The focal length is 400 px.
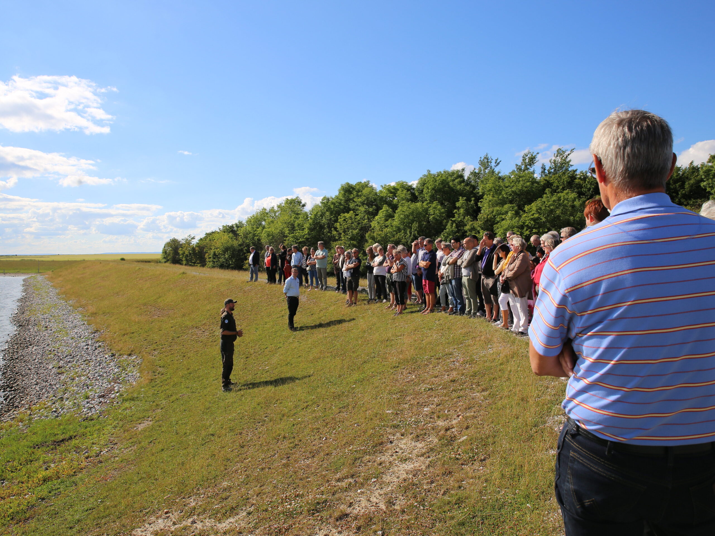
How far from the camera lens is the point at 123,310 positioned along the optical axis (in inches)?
1215

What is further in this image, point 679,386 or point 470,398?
point 470,398

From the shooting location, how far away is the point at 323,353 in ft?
43.7

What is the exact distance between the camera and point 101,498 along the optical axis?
8552 millimetres

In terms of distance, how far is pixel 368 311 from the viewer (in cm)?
1579

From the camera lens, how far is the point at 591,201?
15.7 feet

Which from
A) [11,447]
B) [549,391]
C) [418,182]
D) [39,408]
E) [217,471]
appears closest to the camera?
[549,391]

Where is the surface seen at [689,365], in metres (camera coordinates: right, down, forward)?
(1.32, 0.39, 1.58)

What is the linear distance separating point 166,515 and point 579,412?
7.99m

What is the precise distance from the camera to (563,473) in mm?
1849

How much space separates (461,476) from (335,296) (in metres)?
13.5

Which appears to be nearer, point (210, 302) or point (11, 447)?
point (11, 447)

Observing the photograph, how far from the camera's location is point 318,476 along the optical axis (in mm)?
6793

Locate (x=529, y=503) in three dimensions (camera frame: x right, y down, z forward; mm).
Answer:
(2101, 2886, 4887)

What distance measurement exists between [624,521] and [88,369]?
78.0 feet

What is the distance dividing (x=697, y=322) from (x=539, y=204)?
4320 cm

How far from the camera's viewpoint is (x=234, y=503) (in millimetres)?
6831

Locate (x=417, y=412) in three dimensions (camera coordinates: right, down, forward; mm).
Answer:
(1192, 2853, 7879)

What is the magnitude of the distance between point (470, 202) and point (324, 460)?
5214 centimetres

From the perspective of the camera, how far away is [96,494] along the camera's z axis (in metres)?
8.79

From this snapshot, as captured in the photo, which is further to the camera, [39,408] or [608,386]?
[39,408]

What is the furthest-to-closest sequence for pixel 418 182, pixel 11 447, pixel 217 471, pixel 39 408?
pixel 418 182, pixel 39 408, pixel 11 447, pixel 217 471

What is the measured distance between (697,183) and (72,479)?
4890 centimetres
